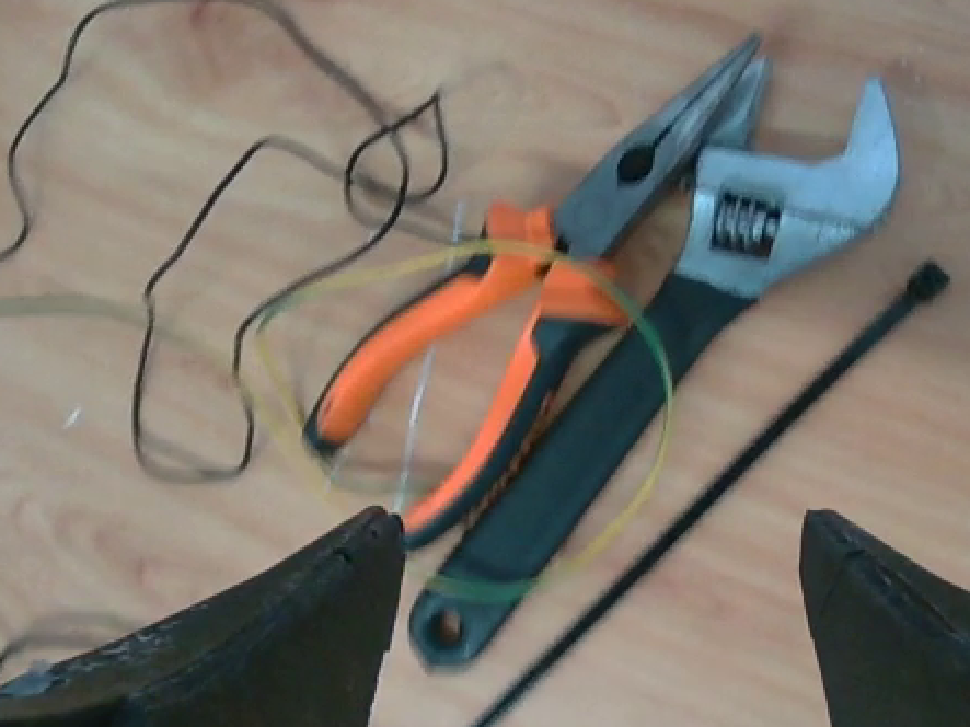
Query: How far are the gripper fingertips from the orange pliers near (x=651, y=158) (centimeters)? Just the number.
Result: 10.5
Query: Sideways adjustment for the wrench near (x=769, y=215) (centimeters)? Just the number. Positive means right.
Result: 4.7
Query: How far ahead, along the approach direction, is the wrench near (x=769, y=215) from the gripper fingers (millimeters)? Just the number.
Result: 90
